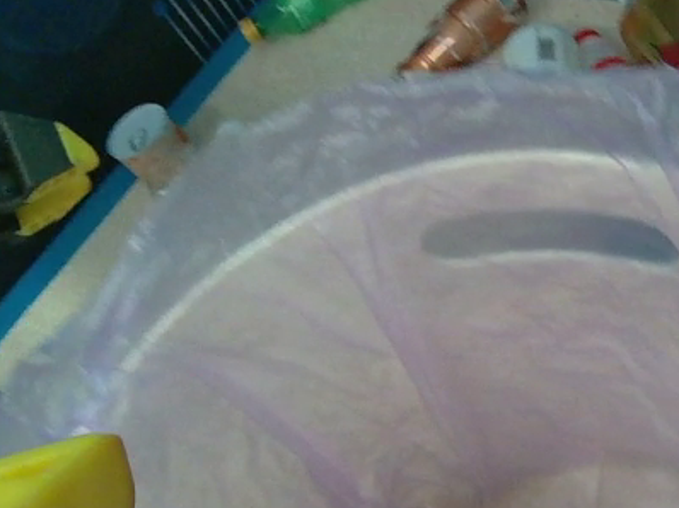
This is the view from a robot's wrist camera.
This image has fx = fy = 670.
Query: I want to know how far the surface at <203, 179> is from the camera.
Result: 209 mm.
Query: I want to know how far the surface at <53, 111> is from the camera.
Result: 778 mm.
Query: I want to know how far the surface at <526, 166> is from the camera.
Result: 196 mm.
